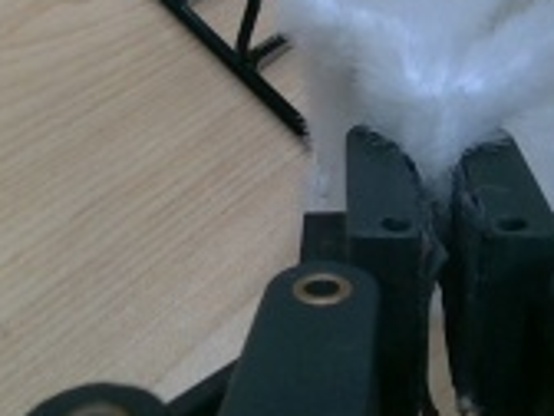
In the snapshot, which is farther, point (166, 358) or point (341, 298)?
point (166, 358)

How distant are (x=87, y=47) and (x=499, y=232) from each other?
0.154 metres

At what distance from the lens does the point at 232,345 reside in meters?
0.161

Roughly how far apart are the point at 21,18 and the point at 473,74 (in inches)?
6.02

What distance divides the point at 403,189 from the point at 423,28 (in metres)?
0.027

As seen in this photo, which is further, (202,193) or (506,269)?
(202,193)

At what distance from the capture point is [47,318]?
169 millimetres

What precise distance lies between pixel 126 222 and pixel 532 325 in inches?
4.64

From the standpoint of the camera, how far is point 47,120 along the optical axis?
0.191 m

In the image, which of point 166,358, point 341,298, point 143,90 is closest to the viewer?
point 341,298

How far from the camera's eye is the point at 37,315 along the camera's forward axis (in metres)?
0.169

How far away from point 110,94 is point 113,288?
5.4 cm

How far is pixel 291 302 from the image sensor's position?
71 mm

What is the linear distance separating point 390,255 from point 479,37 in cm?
4.1

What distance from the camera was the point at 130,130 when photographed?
187 mm

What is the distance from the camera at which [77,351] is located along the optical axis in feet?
0.540

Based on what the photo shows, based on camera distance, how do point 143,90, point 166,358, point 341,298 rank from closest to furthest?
point 341,298 < point 166,358 < point 143,90

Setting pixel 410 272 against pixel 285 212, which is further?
pixel 285 212

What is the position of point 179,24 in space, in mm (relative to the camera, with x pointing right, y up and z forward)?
(-27, 52, 201)

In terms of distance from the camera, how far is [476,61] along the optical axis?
0.098 m

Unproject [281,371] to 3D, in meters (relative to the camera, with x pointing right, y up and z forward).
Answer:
(0.001, -0.014, 0.062)

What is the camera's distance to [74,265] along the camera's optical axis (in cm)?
17.3

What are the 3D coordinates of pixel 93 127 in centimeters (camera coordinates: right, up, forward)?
(-4.7, 2.1, 18.9)
